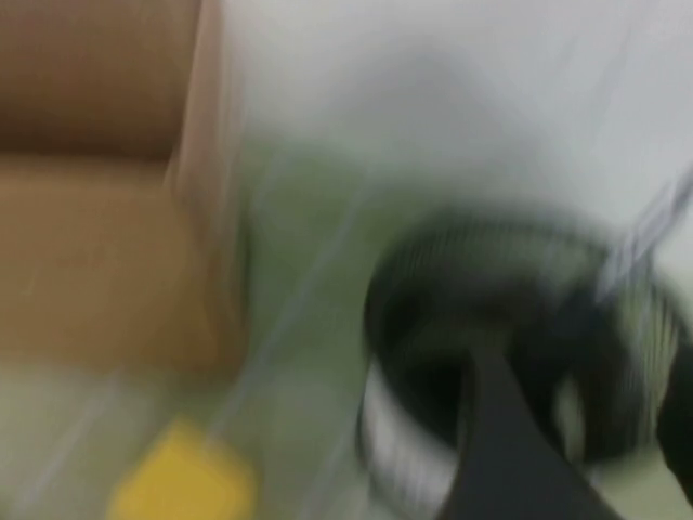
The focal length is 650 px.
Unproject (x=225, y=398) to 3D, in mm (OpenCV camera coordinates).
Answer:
(-53, 55, 293)

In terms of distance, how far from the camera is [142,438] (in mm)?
281

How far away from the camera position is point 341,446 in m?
0.284

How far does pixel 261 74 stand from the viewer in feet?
1.243

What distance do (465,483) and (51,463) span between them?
253 mm

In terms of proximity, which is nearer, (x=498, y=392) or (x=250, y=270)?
(x=498, y=392)

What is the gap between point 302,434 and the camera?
0.928ft

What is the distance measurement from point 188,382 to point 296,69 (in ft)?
0.610

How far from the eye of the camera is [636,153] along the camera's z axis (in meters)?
0.344

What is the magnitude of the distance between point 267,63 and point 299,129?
40mm

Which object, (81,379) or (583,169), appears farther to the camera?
(583,169)

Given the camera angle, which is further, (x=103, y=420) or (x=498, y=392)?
(x=103, y=420)

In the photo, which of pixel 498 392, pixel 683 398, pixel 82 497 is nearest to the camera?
pixel 498 392

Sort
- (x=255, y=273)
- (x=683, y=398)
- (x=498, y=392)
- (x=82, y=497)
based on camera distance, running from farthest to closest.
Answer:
(x=255, y=273) → (x=82, y=497) → (x=683, y=398) → (x=498, y=392)

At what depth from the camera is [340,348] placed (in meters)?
0.307

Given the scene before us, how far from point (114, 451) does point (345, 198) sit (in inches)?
6.79

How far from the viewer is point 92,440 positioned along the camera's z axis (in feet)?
0.923

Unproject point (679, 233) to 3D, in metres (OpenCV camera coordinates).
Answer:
(0.172, -0.021, 0.341)

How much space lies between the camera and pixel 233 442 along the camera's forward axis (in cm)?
28.2

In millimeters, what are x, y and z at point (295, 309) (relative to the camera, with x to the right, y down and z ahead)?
(-24, 17, 319)

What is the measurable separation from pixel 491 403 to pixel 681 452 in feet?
0.162

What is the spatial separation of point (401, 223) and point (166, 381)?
0.145 metres

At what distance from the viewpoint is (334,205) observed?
0.358 m
